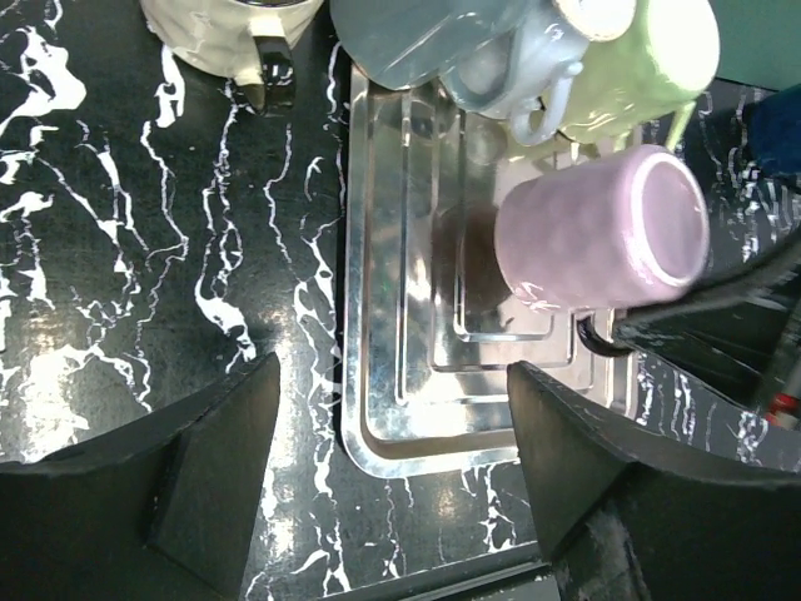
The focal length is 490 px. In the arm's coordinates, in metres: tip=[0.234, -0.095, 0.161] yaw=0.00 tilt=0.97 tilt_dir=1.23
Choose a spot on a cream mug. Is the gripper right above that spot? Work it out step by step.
Cream mug: at (240, 40)
Spot straight below the gripper: (282, 343)
Gap right in the image ≈ -0.035 m
Gap up in the image ≈ 0.143 m
Image right, in the arm's axes = (cos(yaw), sin(yaw)) = (cos(0.00), sin(0.00)) = (1.000, 0.000)
Image up, in the arm's axes = (-sin(yaw), cos(yaw)) = (0.000, 1.000)
Move = gap right * image right + gap up * image up = -0.035 * (1.000, 0.000) + 0.143 * (0.000, 1.000) = (-0.035, 0.143) m
New position = tip + move = (0.234, -0.095) + (-0.035, 0.143) = (0.199, 0.048) m
Distance to move = sqrt((-0.035)^2 + 0.143^2) = 0.147 m
Lined up (within 0.02 m)? 0.147 >= 0.02, so no
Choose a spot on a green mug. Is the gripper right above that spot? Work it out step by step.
Green mug: at (643, 75)
Spot straight below the gripper: (282, 343)
Gap right in the image ≈ 0.203 m
Gap up in the image ≈ 0.170 m
Image right, in the arm's axes = (cos(yaw), sin(yaw)) = (cos(0.00), sin(0.00)) = (1.000, 0.000)
Image up, in the arm's axes = (-sin(yaw), cos(yaw)) = (0.000, 1.000)
Move = gap right * image right + gap up * image up = 0.203 * (1.000, 0.000) + 0.170 * (0.000, 1.000) = (0.203, 0.170) m
New position = tip + move = (0.234, -0.095) + (0.203, 0.170) = (0.437, 0.075) m
Distance to move = sqrt(0.203^2 + 0.170^2) = 0.265 m
Lined up (within 0.02 m)? 0.265 >= 0.02, so no
